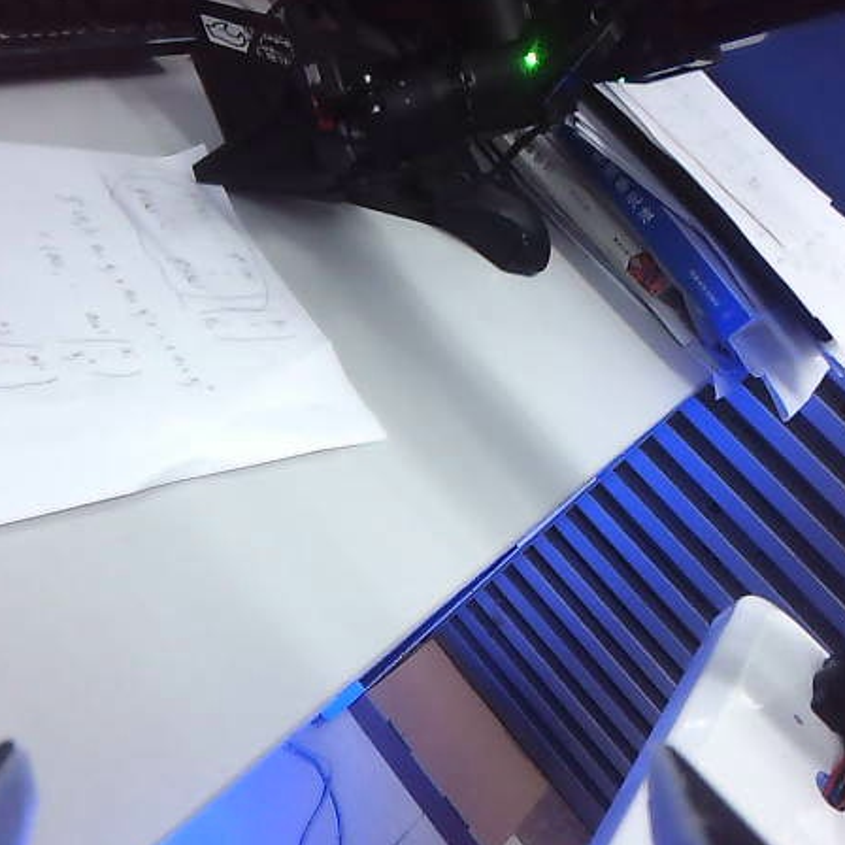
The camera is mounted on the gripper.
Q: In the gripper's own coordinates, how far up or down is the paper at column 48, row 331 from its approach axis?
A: down by 0.062 m
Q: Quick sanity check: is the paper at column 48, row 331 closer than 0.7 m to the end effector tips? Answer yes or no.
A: yes
